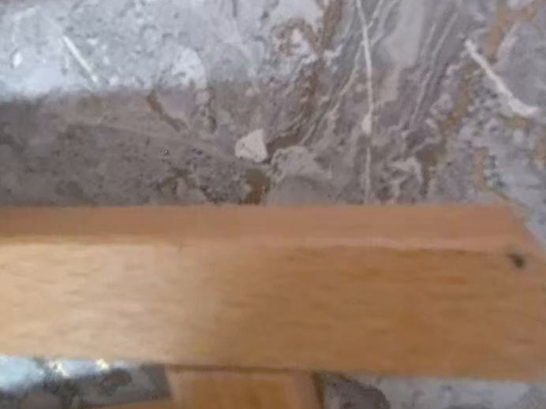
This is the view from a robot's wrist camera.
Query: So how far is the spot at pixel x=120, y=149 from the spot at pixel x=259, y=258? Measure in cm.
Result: 4.3 centimetres
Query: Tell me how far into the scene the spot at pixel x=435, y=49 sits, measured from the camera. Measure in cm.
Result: 9.0 centimetres
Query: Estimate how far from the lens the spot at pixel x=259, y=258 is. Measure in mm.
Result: 68 millimetres
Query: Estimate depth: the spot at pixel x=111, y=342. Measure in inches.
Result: 2.9 inches
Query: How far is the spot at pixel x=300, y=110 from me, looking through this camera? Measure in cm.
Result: 9.4 centimetres
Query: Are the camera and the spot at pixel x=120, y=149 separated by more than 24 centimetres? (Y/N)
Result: N
